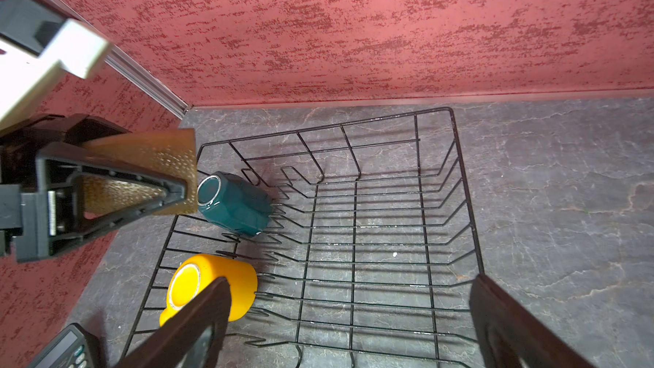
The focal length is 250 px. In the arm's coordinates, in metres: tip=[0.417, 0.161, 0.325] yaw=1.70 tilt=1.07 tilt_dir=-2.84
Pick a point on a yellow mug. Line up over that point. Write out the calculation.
Yellow mug: at (205, 267)
Where the gripper would land: (414, 317)
Error right in the image: about -0.257 m
Error up in the image: about 0.049 m
Image right, in the arm's axes = (cos(yaw), sin(yaw)) = (cos(1.70), sin(1.70)) = (-0.129, 0.992)
Image up, in the arm's axes = (-sin(yaw), cos(yaw)) = (-0.992, -0.129)
Move = error right * image right + error up * image up = -0.257 * (-0.129, 0.992) + 0.049 * (-0.992, -0.129) = (-0.015, -0.261) m
Target = tip + move = (0.417, 0.161) + (-0.015, -0.261) = (0.402, -0.100) m
Distance to move = sqrt((-0.015)^2 + (-0.261)^2) = 0.261 m
Lined up already (within 0.02 m)? 0.261 >= 0.02, so no
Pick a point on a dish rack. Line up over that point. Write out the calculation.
Dish rack: at (364, 256)
Where the gripper would land: (414, 317)
Error right in the image: about -0.069 m
Error up in the image: about 0.080 m
Image right, in the arm's axes = (cos(yaw), sin(yaw)) = (cos(1.70), sin(1.70)) = (-0.129, 0.992)
Image up, in the arm's axes = (-sin(yaw), cos(yaw)) = (-0.992, -0.129)
Move = error right * image right + error up * image up = -0.069 * (-0.129, 0.992) + 0.080 * (-0.992, -0.129) = (-0.070, -0.079) m
Target = tip + move = (0.417, 0.161) + (-0.070, -0.079) = (0.347, 0.082) m
Distance to move = sqrt((-0.070)^2 + (-0.079)^2) = 0.106 m
Lined up already (within 0.02 m)? 0.106 >= 0.02, so no
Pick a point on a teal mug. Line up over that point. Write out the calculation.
Teal mug: at (235, 204)
Where the gripper would land: (414, 317)
Error right in the image: about -0.242 m
Error up in the image: about 0.134 m
Image right, in the arm's axes = (cos(yaw), sin(yaw)) = (cos(1.70), sin(1.70)) = (-0.129, 0.992)
Image up, in the arm's axes = (-sin(yaw), cos(yaw)) = (-0.992, -0.129)
Move = error right * image right + error up * image up = -0.242 * (-0.129, 0.992) + 0.134 * (-0.992, -0.129) = (-0.102, -0.257) m
Target = tip + move = (0.417, 0.161) + (-0.102, -0.257) = (0.315, -0.096) m
Distance to move = sqrt((-0.102)^2 + (-0.257)^2) = 0.277 m
Lined up already (within 0.02 m)? 0.277 >= 0.02, so no
